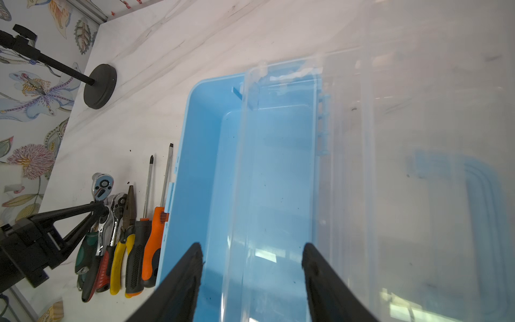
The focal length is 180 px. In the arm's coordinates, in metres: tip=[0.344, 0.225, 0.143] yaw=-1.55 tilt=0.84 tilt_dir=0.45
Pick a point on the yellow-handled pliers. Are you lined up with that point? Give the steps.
Yellow-handled pliers: at (126, 243)
Where the gripper would land if lowered straight down: (295, 229)
Offset right in the image ≈ -0.278 m
Offset up in the image ≈ -0.031 m
Image right, in the arm's axes = (cos(yaw), sin(yaw)) = (cos(-1.55), sin(-1.55)) = (0.021, -1.000)
Image up, in the arm's axes = (-sin(yaw), cos(yaw)) = (1.000, 0.021)
Move = offset right * image right + offset up * image up = -0.278 * (0.021, -1.000) + (-0.031) * (1.000, 0.021) = (-0.037, 0.277) m
New position = tip + move = (0.344, 0.225) + (-0.037, 0.277) = (0.307, 0.502) m
Distance to move = sqrt((-0.037)^2 + 0.277^2) = 0.279 m
Lined up (within 0.02 m)? 0.279 >= 0.02, so no
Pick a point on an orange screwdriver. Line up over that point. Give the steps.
Orange screwdriver: at (153, 248)
Where the gripper would land if lowered straight down: (295, 229)
Offset right in the image ≈ -0.197 m
Offset up in the image ≈ -0.030 m
Image right, in the arm's axes = (cos(yaw), sin(yaw)) = (cos(-1.55), sin(-1.55)) = (0.021, -1.000)
Image up, in the arm's axes = (-sin(yaw), cos(yaw)) = (1.000, 0.021)
Move = offset right * image right + offset up * image up = -0.197 * (0.021, -1.000) + (-0.030) * (1.000, 0.021) = (-0.034, 0.196) m
New position = tip + move = (0.344, 0.225) + (-0.034, 0.196) = (0.310, 0.421) m
Distance to move = sqrt((-0.034)^2 + 0.196^2) = 0.199 m
Lined up to begin with (within 0.02 m)? 0.199 >= 0.02, so no
